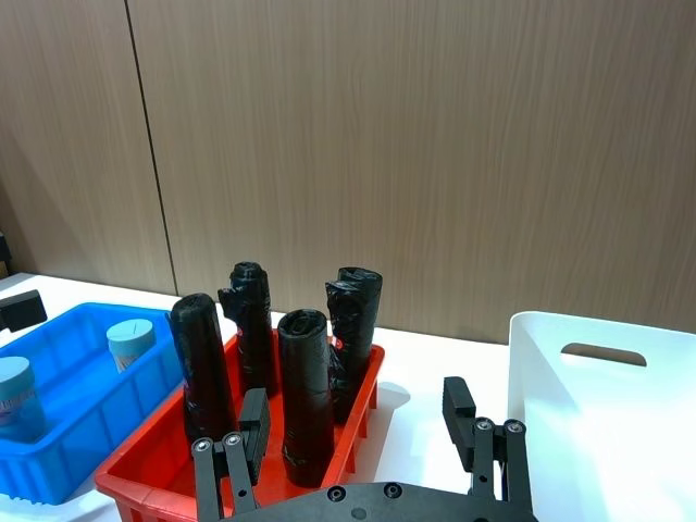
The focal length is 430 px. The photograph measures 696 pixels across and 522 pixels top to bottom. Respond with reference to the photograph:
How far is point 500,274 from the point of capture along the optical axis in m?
0.575

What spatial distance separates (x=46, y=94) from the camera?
2.256ft

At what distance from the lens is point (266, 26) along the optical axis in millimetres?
551

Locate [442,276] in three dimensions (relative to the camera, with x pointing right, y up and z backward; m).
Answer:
(0.134, -0.021, -0.602)

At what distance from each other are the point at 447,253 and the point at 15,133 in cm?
75.5

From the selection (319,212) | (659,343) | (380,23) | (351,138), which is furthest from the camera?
(319,212)

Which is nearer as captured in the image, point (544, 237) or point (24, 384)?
point (24, 384)

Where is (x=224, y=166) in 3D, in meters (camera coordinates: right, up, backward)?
(-0.183, 0.142, -0.642)

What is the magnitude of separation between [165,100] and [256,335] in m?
0.400

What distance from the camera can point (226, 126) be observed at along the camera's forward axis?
61.8 cm

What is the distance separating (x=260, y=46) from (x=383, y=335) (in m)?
0.437

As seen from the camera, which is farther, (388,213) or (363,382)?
(388,213)

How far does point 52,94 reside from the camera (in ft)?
2.245

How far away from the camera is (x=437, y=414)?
47.8 centimetres

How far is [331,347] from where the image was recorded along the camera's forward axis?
45.6 cm

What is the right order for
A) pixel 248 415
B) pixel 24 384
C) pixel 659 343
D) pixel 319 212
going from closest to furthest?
pixel 248 415, pixel 24 384, pixel 659 343, pixel 319 212

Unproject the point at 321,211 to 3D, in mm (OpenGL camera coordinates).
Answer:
(-36, 72, -621)

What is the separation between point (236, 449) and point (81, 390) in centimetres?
48.6

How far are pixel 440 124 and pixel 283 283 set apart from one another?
33.7cm

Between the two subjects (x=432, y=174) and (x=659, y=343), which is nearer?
(x=659, y=343)

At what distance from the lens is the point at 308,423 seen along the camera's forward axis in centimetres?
35.7

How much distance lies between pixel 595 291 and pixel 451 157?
253 millimetres

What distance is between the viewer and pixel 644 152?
1.548 ft
